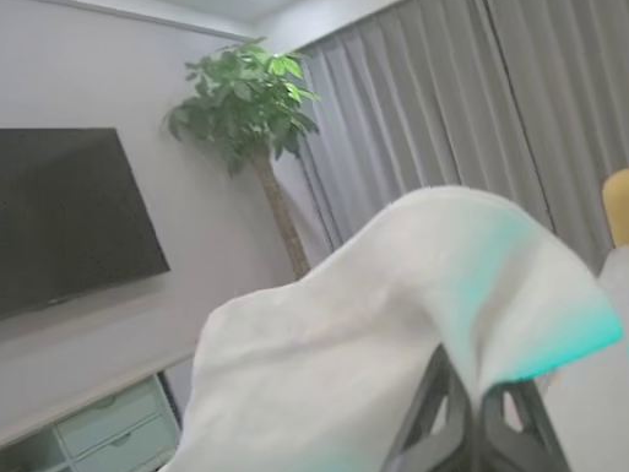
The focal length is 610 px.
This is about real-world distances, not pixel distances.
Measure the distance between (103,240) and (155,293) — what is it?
361 millimetres

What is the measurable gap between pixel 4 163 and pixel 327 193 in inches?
82.52

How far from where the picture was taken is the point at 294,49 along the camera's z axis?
4.34 m

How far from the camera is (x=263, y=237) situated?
12.708ft

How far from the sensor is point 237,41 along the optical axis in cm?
431.8

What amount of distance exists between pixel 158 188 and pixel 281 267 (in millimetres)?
872

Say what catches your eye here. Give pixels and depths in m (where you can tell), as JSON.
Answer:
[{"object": "plant", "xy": [243, 106], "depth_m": 3.591}, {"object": "white sleeve", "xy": [372, 358]}]

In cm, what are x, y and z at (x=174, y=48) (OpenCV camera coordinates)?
(-74.3, -103.6, 380.6)

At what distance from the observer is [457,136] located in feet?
12.63

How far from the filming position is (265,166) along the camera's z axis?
3802 mm

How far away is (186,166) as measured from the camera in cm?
359.9

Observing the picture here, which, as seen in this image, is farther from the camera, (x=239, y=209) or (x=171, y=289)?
(x=239, y=209)

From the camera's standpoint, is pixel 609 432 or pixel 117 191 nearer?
pixel 609 432

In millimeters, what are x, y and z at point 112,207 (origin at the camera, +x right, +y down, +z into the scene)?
(-882, -114, 3062)

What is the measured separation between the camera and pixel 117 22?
3.54 meters

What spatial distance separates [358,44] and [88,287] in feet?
7.62

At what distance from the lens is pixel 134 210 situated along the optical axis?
3.14 meters
